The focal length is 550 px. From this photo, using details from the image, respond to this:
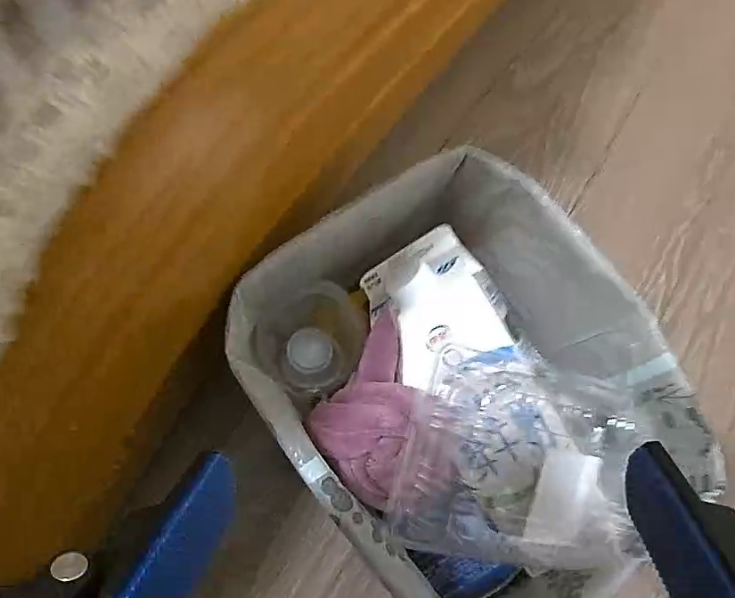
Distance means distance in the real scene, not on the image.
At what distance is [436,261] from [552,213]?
7.6cm

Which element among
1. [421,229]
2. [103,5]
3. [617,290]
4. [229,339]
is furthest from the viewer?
[421,229]

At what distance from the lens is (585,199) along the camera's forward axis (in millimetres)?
518

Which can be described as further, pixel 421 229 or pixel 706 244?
pixel 706 244

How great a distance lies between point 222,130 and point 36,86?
82 mm

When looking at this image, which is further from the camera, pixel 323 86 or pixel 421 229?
pixel 421 229

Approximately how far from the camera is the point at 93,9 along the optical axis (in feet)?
0.232

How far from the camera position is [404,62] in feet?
0.944

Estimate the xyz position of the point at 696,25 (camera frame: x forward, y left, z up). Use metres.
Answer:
(0.621, -0.464, 0.403)

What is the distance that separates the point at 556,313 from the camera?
13.98 inches

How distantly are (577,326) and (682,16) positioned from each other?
59.5 centimetres

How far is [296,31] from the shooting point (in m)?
0.144

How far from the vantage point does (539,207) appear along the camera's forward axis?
308 millimetres

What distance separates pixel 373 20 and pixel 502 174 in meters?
0.141

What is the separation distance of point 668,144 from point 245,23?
1.931 ft

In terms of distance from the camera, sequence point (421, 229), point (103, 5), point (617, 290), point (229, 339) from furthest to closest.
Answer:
1. point (421, 229)
2. point (617, 290)
3. point (229, 339)
4. point (103, 5)

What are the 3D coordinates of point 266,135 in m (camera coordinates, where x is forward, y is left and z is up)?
(0.186, 0.036, 0.057)

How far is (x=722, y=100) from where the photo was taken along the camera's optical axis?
590 mm

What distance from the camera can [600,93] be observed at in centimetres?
55.6

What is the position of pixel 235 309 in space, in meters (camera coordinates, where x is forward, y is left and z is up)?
(0.259, 0.063, -0.005)

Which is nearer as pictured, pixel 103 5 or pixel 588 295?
pixel 103 5

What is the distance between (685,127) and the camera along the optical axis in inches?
22.25

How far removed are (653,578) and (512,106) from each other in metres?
0.502
